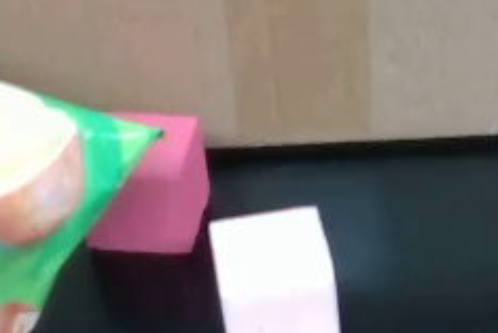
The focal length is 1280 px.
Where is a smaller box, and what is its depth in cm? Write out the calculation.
Location: (272, 257)
Edges: (222, 298), (332, 279)
Apparent span = √((332 − 222)² + (298 − 279)²) = 112 px
Real span ≈ 3.5 cm
Distance from the camera = focal length × real span ÷ apparent span = 1280 × 3.5 ÷ 112 = 40.0 cm
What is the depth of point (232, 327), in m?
0.411
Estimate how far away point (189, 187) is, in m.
0.470
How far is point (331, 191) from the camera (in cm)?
49.7
